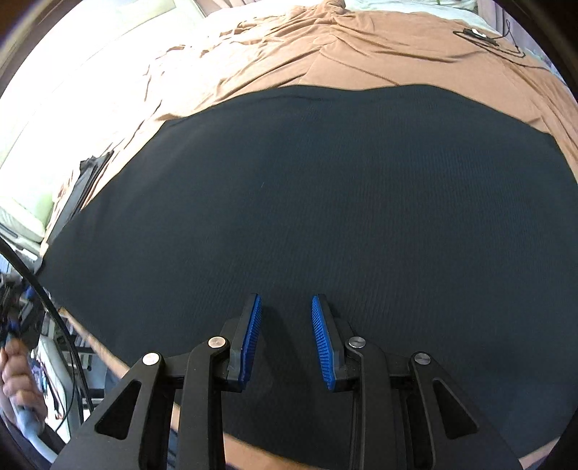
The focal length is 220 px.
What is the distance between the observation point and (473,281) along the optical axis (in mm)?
99

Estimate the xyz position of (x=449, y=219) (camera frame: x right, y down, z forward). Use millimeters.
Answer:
(96, -16, 116)

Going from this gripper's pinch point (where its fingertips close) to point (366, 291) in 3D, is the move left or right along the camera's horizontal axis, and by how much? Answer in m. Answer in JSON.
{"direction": "right", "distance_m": 0.039}

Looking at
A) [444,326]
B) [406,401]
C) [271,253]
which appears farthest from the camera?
[271,253]

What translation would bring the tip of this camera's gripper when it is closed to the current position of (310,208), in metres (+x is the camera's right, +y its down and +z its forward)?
(0.012, -0.060, 0.017)

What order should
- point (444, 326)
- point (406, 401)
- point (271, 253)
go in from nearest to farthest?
1. point (406, 401)
2. point (444, 326)
3. point (271, 253)

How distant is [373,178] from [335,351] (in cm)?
11.1

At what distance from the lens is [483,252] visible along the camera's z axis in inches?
4.02

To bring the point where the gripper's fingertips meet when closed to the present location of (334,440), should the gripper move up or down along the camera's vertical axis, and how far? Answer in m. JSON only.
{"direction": "down", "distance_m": 0.059}

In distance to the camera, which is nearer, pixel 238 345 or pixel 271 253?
pixel 238 345

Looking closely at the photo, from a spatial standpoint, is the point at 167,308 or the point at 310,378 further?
the point at 167,308

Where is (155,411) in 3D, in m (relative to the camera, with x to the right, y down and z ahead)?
(-0.041, 0.051, 0.050)

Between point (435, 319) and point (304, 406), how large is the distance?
79 millimetres

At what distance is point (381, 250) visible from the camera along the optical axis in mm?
122

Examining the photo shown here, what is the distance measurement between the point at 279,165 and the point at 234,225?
0.186 feet

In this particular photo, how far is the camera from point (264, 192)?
0.534 ft

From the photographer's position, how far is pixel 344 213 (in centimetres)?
13.8

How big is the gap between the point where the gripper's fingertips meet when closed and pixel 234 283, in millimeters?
38

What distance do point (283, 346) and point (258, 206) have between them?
93 mm

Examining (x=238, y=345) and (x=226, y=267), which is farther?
(x=226, y=267)

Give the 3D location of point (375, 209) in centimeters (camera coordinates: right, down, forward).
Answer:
(5.2, -2.2, 13.3)

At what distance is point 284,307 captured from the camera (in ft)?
0.404

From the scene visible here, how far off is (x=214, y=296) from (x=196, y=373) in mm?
78

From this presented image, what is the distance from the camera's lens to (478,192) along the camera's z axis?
4.55 inches

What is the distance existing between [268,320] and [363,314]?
0.050m

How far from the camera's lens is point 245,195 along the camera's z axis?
0.167 m

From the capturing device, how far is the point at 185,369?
69 millimetres
